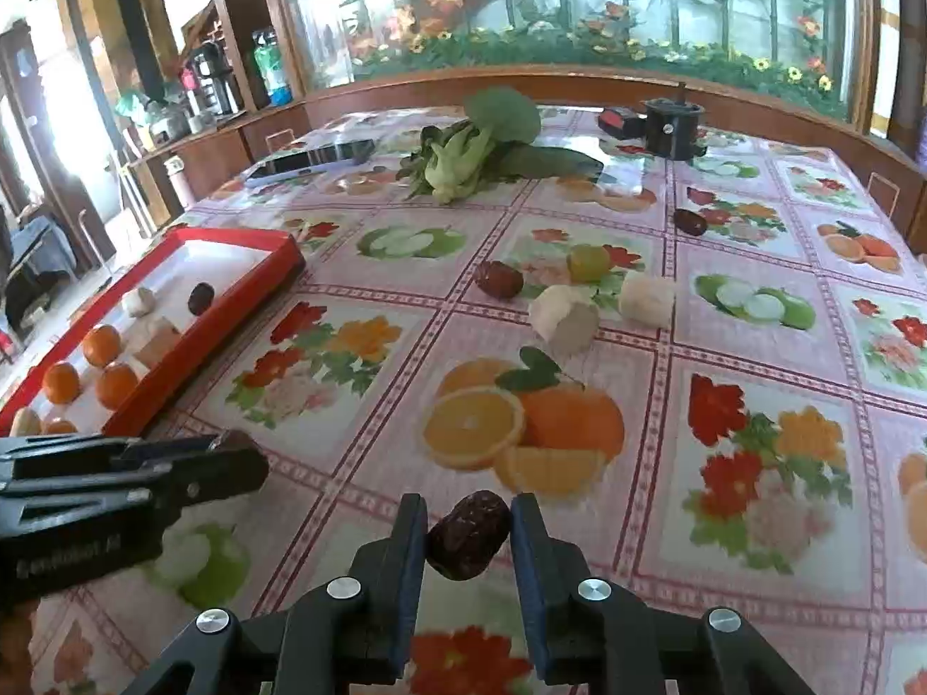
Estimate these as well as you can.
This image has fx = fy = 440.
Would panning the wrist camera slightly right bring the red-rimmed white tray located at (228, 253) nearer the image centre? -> no
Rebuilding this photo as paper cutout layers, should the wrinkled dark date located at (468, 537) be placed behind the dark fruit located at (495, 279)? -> no
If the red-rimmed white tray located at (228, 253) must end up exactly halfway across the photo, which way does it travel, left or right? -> right
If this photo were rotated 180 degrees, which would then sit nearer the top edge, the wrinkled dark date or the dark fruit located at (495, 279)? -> the wrinkled dark date
